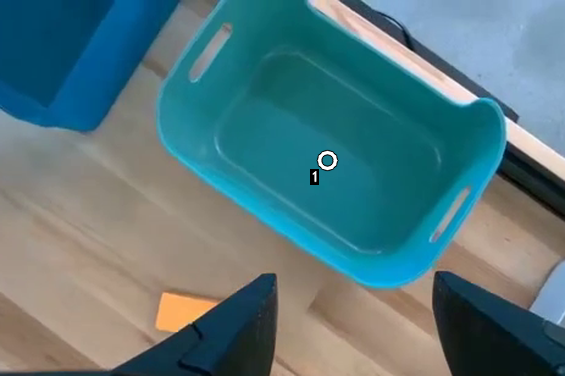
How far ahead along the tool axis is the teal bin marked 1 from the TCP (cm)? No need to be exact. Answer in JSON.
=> {"value_cm": 23}
